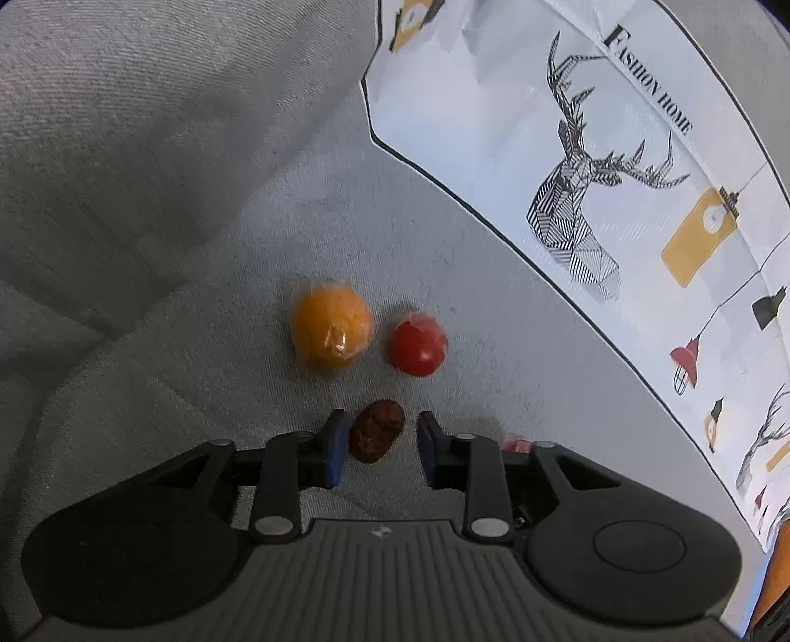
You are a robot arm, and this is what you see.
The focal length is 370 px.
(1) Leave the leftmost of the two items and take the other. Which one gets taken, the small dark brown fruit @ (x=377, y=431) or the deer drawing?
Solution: the deer drawing
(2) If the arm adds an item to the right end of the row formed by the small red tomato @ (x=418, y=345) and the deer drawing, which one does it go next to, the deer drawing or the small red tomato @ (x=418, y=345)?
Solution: the deer drawing
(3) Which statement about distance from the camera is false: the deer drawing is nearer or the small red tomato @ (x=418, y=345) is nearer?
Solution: the deer drawing is nearer
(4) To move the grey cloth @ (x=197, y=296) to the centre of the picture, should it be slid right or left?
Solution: right
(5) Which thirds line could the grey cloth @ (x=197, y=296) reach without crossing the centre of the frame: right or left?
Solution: left
